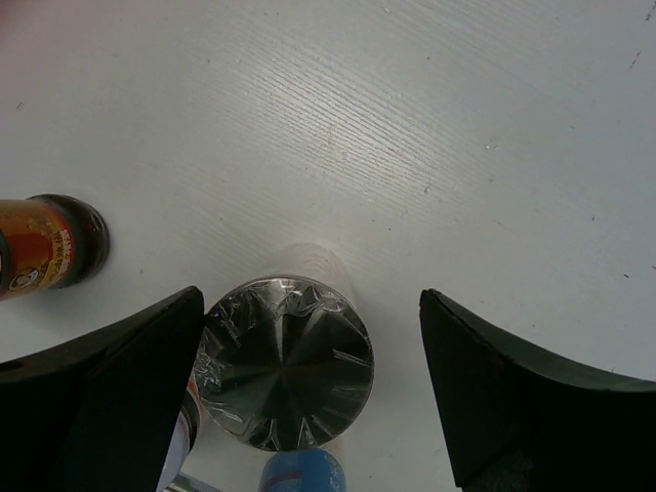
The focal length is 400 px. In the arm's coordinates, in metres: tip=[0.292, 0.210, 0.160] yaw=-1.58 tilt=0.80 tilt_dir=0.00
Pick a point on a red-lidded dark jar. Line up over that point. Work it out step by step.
Red-lidded dark jar: at (53, 235)
Where the gripper would land: (311, 296)
Gap right in the image ≈ -0.157 m
Gap up in the image ≈ 0.018 m
Image right, in the arm's axes = (cos(yaw), sin(yaw)) = (cos(-1.58), sin(-1.58)) = (-0.009, -1.000)
Image up, in the arm's axes = (-sin(yaw), cos(yaw)) = (1.000, -0.009)
Move = gap right × image right + gap up × image up = -0.157 × (-0.009, -1.000) + 0.018 × (1.000, -0.009) = (0.019, 0.157) m
Target = tip + move = (0.292, 0.210) + (0.019, 0.157) = (0.311, 0.367) m
Length of the move = √(0.019² + 0.157²) = 0.158 m
Lined up before moving (within 0.02 m)? 0.158 ≥ 0.02, so no
